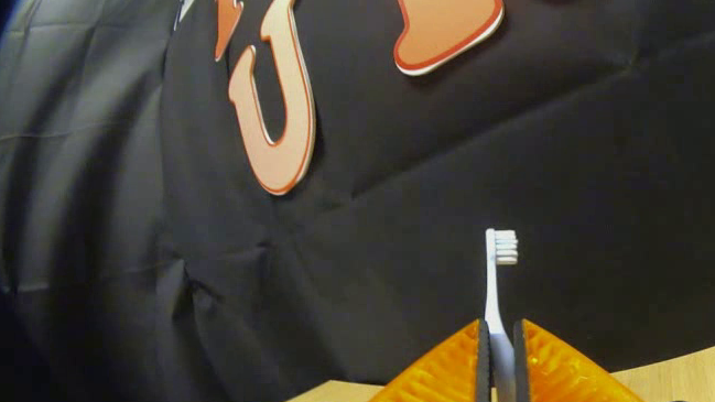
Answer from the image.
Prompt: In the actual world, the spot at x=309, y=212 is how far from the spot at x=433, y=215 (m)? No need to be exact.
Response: 0.20 m

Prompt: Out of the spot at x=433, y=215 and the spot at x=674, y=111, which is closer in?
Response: The spot at x=674, y=111

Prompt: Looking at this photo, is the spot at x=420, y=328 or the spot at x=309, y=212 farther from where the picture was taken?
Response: The spot at x=309, y=212

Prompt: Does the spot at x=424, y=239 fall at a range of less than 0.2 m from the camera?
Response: No

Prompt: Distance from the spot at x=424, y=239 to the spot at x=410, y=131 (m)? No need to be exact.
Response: 0.12 m

